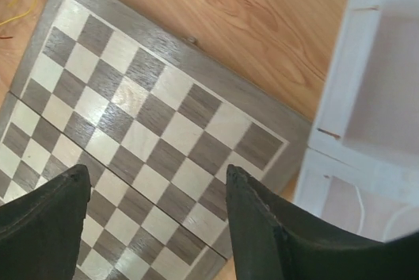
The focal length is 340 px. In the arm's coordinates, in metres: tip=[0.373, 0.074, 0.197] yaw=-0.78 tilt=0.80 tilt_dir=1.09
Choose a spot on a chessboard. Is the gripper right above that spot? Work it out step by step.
Chessboard: pixel (135, 144)
Spot straight below the gripper: (214, 133)
Gap right in the image ≈ -0.076 m
Gap up in the image ≈ -0.014 m
Image right, in the arm's axes = (cos(yaw), sin(yaw)) = (cos(-0.78), sin(-0.78)) = (0.711, -0.703)
Image up, in the arm's axes = (-sin(yaw), cos(yaw)) = (0.703, 0.711)
Move = gap right * image right + gap up * image up = -0.076 * (0.711, -0.703) + (-0.014) * (0.703, 0.711) = (-0.064, 0.043) m
Target = tip + move = (0.373, 0.074) + (-0.064, 0.043) = (0.309, 0.117) m
Length of the move = sqrt((-0.064)^2 + 0.043^2) = 0.077 m
Lined up (within 0.02 m)? 0.077 >= 0.02, so no
